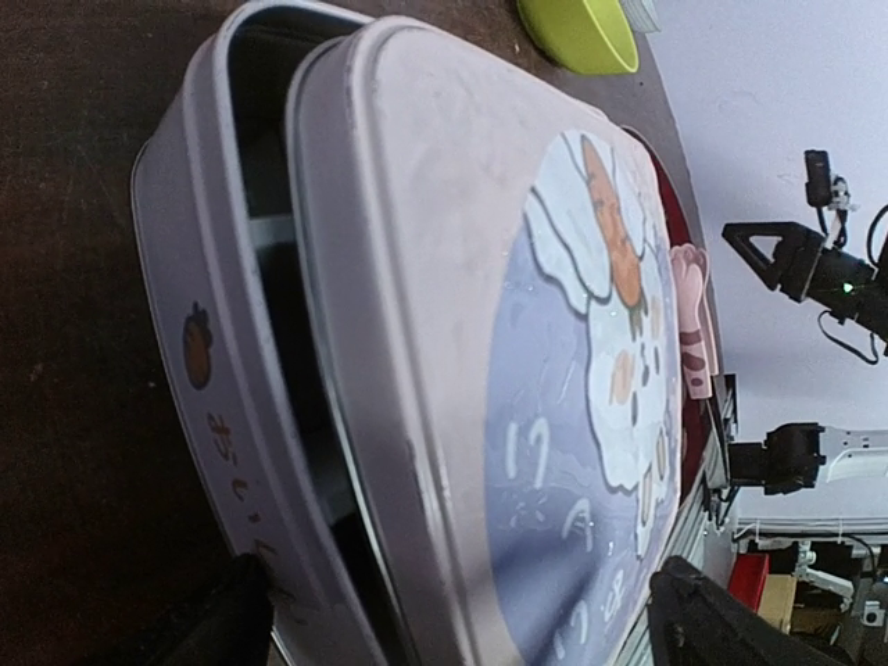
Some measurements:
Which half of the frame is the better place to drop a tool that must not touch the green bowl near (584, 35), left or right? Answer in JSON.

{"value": "left"}

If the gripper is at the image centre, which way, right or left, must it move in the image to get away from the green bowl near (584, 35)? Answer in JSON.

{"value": "left"}

